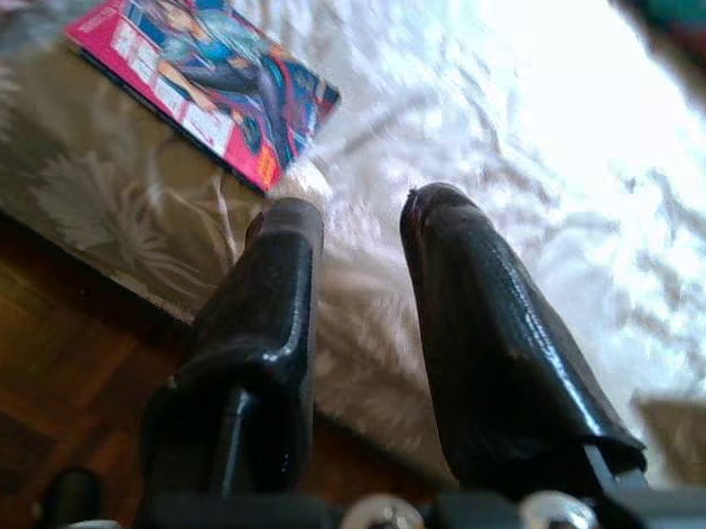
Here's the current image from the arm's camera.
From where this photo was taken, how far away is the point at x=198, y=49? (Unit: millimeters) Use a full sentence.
The range from the camera to the point at x=198, y=49 is 403 millimeters.
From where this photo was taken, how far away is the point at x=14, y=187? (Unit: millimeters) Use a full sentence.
The range from the camera to the point at x=14, y=187 is 438 millimeters.
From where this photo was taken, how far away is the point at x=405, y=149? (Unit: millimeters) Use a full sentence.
The range from the camera to the point at x=405, y=149 is 520 millimeters.
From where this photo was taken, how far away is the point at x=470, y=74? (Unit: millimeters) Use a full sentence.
The range from the camera to the point at x=470, y=74 is 632 millimeters.
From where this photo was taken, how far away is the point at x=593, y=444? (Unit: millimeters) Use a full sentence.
The range from the camera to the point at x=593, y=444 is 67 millimeters.
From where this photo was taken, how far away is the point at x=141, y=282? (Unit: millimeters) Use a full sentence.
The range from the camera to the point at x=141, y=282 is 501 millimeters.
